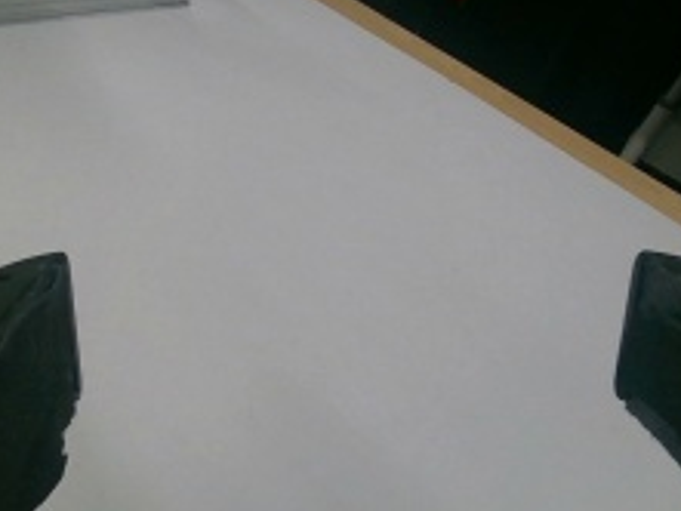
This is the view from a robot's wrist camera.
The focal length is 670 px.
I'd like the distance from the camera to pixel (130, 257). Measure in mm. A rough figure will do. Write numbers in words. Two hundred thirty-seven millimetres.
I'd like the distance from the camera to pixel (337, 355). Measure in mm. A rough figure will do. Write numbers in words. Two hundred thirty-seven millimetres.
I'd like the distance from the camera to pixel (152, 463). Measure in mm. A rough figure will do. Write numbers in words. One hundred eighty-two millimetres.
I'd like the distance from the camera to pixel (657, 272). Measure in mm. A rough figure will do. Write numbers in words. Eighty-nine millimetres.
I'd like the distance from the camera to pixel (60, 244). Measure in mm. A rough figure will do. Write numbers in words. Two hundred thirty millimetres.
